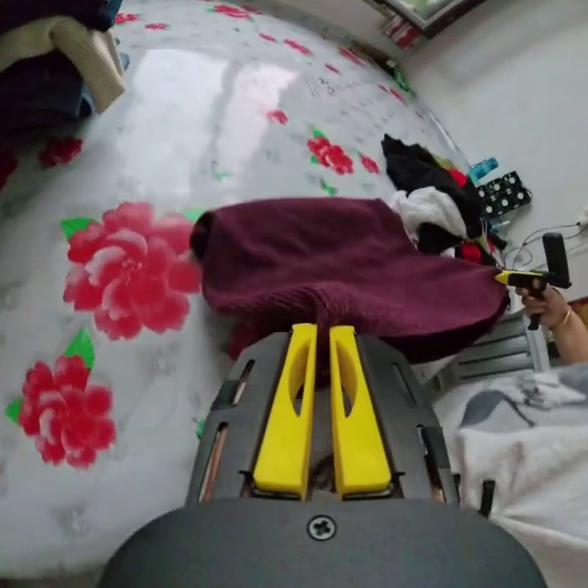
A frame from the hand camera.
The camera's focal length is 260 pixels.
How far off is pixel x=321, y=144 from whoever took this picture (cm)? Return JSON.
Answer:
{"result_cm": 72.7}
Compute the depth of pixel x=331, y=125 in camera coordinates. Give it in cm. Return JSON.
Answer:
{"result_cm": 81.1}
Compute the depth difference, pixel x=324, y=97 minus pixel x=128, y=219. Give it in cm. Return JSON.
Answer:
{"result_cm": 49.1}
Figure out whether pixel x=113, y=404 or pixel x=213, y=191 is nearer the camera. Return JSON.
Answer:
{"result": "pixel x=113, y=404"}
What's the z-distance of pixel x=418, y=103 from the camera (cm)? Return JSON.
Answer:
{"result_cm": 167.1}
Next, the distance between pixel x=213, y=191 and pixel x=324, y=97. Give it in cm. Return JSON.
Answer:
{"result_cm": 74.6}
